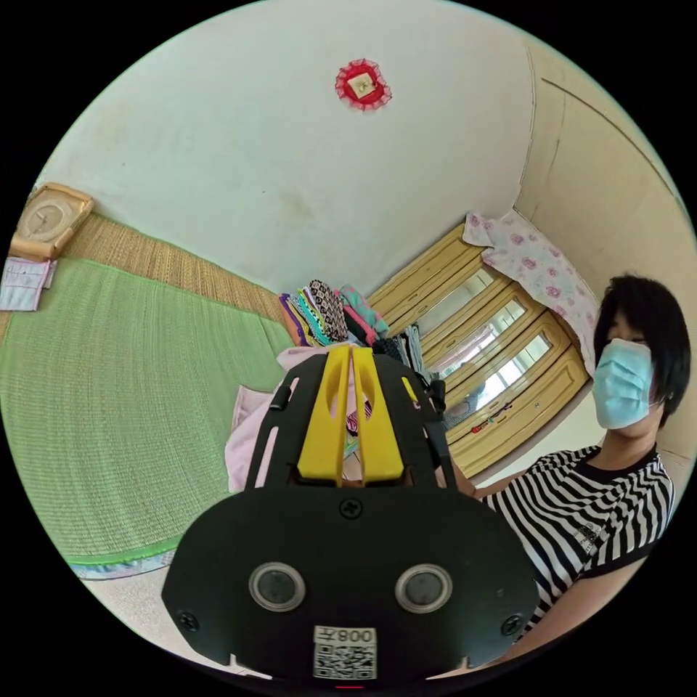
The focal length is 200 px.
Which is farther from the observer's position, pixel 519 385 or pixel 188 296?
pixel 519 385

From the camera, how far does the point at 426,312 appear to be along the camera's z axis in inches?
60.53

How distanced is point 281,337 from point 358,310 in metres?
0.579

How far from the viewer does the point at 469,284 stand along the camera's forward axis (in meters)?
1.446

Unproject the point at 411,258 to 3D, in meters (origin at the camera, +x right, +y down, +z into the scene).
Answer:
(0.516, -0.831, 1.623)

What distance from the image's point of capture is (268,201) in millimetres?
677

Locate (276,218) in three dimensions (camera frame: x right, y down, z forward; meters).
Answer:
(-0.337, -0.612, 0.770)

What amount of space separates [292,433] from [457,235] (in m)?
1.990

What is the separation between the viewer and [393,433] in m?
0.073

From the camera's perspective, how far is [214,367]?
49.6cm

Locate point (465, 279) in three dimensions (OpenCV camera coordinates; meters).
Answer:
(0.911, -0.605, 1.429)

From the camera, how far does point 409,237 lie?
1.373 m

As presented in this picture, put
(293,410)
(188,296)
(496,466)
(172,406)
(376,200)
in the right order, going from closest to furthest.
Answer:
(293,410) → (172,406) → (188,296) → (376,200) → (496,466)

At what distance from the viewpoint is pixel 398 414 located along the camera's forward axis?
8.0 centimetres

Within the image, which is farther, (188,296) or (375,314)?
(375,314)

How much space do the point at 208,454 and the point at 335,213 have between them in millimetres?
1118

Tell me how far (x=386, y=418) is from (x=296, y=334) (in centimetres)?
93.0

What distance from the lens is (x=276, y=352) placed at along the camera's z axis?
2.613ft

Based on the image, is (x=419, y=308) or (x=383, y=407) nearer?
(x=383, y=407)

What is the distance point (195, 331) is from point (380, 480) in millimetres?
654

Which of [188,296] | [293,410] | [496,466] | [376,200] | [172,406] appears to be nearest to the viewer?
[293,410]

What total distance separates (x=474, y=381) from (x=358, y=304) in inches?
39.93

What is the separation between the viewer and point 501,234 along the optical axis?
50.71 inches
